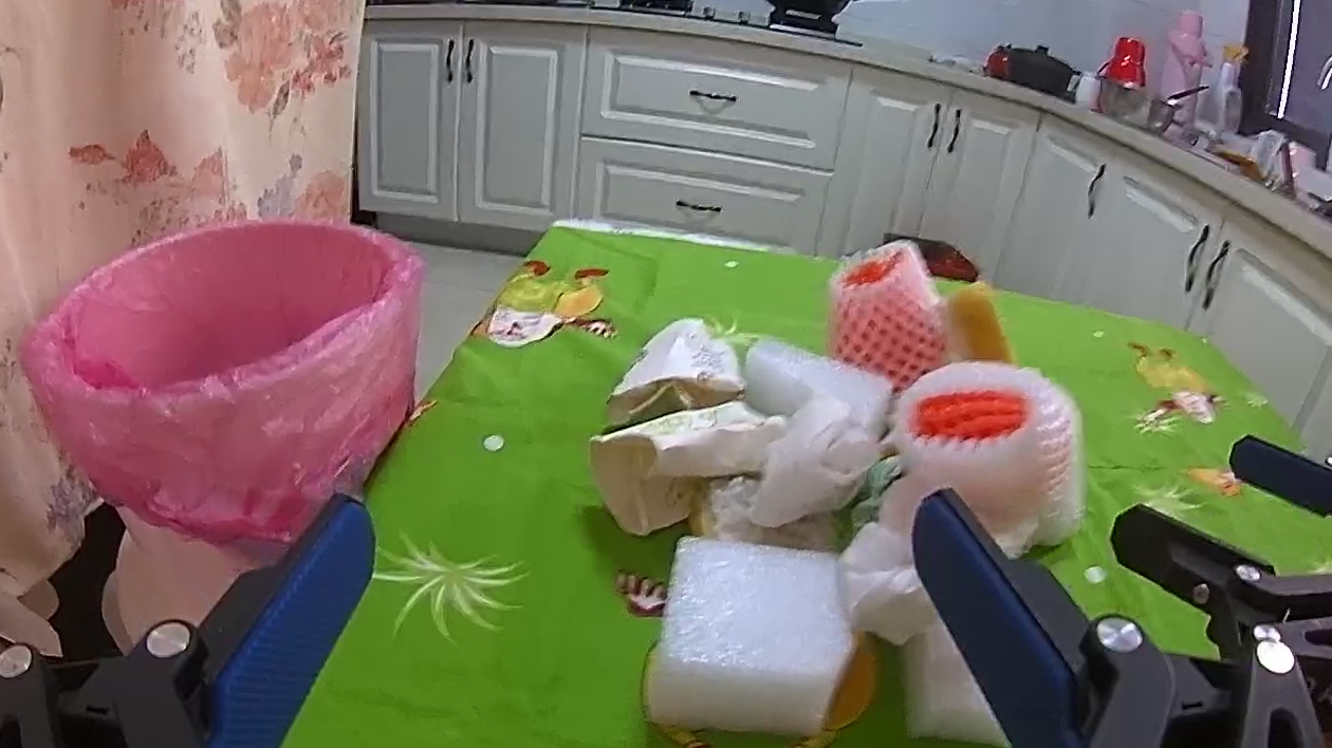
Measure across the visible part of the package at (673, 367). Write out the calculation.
Actual size ~ 6.7 cm
Opposite edges: (623, 378), (735, 354)
Apparent size = sqrt((735 - 623)**2 + (378 - 354)**2) = 115 px
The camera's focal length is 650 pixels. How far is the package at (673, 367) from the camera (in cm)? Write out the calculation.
Distance from the camera = focal length * actual size / apparent size = 650 * 6.7 / 115 = 37.9 cm
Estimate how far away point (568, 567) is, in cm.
28.4
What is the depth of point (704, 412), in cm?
33.7
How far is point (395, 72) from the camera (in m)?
1.834
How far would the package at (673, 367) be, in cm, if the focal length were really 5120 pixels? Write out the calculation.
Distance from the camera = focal length * actual size / apparent size = 5120 * 6.7 / 115 = 298.3 cm
